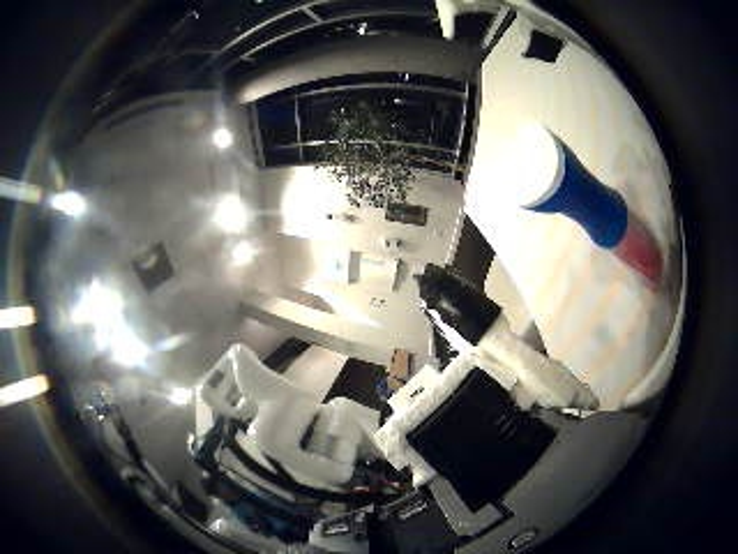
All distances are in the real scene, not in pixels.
point 270,301 to point 211,231 straight line	1.87 metres
point 298,227 range from camera	3.50 metres
point 522,287 range from camera	0.33 metres
point 335,298 ↔ point 367,268 distance	1.24 metres
more remote of point 305,264 and point 211,231	Point 305,264
point 522,287 distance from point 298,227	3.77 metres
nearer of point 270,301 and point 335,298	Point 270,301
point 367,268 camera distance	3.76 metres
